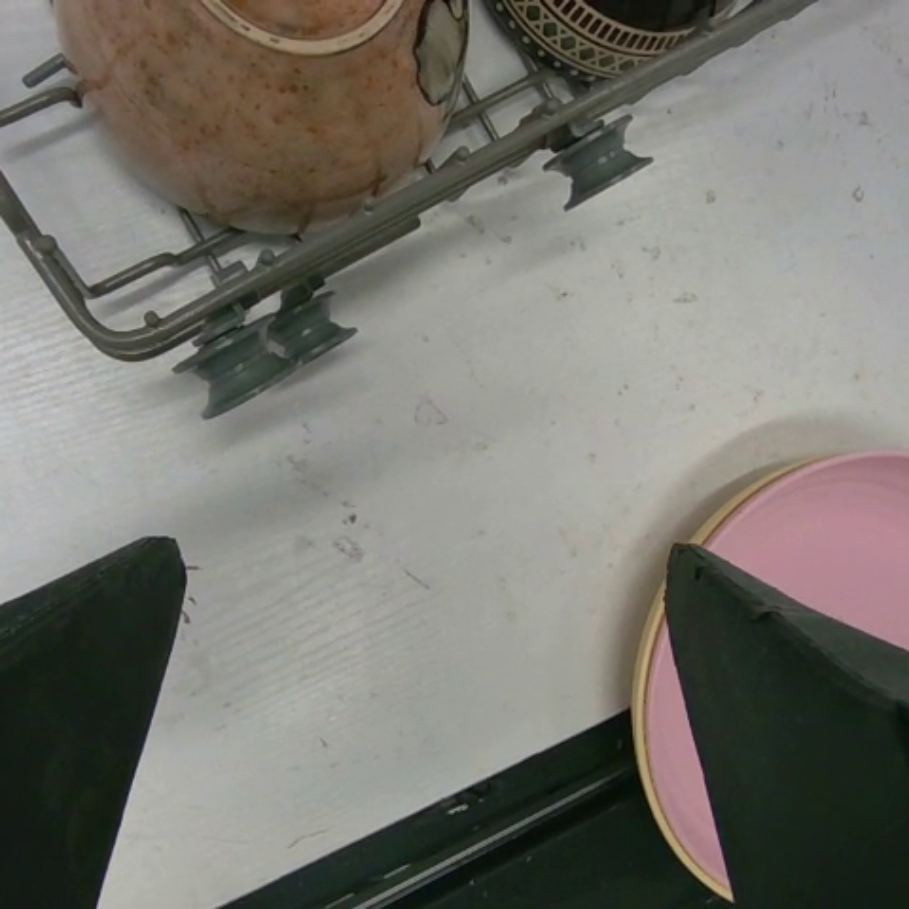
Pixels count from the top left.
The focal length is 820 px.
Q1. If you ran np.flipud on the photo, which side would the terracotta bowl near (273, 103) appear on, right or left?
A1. left

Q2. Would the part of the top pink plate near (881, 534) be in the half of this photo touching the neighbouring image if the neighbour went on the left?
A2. no

